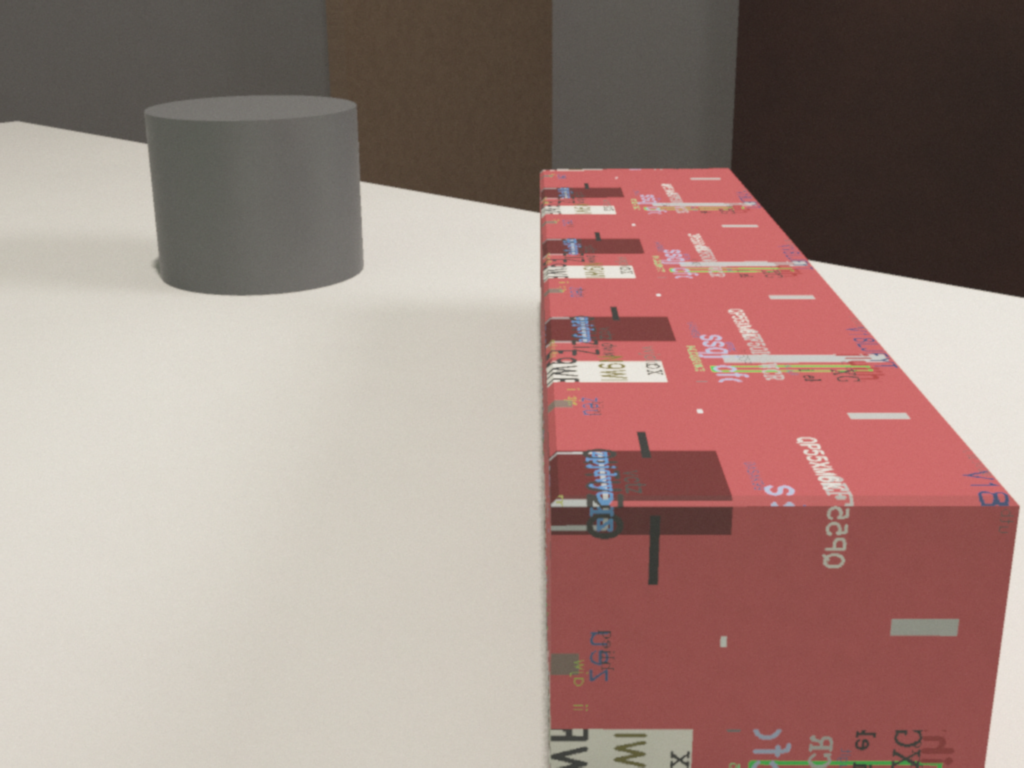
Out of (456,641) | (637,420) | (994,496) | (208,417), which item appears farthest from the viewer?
(208,417)

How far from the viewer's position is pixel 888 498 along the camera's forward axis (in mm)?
126

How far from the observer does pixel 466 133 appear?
2427 millimetres

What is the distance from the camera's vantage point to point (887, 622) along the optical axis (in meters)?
0.130

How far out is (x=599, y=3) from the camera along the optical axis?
116.71 inches

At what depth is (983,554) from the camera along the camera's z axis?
12.8cm

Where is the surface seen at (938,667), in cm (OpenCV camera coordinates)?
(4.4, 2.9, 13.2)

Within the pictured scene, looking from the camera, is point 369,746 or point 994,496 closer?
point 994,496

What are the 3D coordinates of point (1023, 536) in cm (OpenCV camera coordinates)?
(8.0, 2.4, 19.9)

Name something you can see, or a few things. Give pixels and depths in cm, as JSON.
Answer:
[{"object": "cylinder", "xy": [256, 193], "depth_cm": 33.0}]

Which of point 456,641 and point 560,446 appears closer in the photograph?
point 560,446

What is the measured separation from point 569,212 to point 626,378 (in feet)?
0.344

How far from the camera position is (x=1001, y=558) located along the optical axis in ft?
0.419

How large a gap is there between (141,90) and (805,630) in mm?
3251

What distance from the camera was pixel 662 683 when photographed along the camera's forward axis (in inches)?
5.24

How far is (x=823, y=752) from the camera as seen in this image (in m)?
0.136

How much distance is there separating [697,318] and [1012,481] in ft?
0.238
